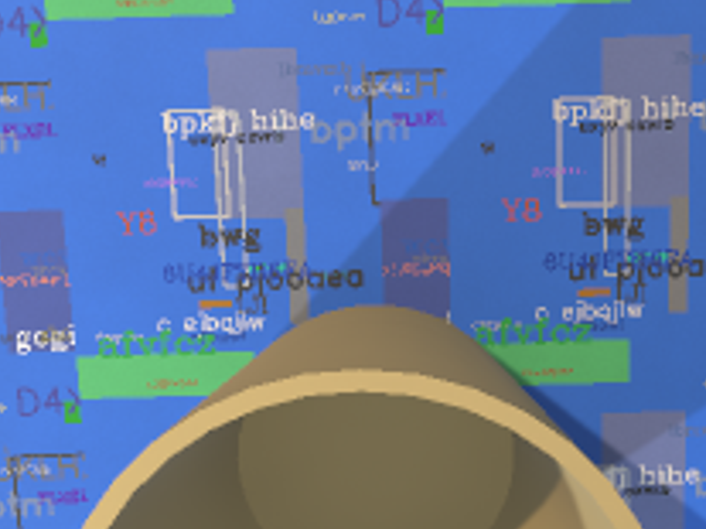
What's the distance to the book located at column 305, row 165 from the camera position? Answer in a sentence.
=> By my estimate, the book located at column 305, row 165 is 0.251 m from the camera.
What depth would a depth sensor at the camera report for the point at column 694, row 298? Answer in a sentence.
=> The camera is separated from the point at column 694, row 298 by 0.254 m.
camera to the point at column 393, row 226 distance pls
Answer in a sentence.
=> In this image, the depth of the point at column 393, row 226 is roughly 0.253 m.
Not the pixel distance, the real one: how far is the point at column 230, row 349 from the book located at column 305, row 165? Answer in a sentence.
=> As the crow flies, the point at column 230, row 349 to the book located at column 305, row 165 is 0.040 m.
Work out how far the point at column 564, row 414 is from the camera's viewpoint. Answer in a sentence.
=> Seen from the camera, the point at column 564, row 414 lies at a depth of 0.260 m.
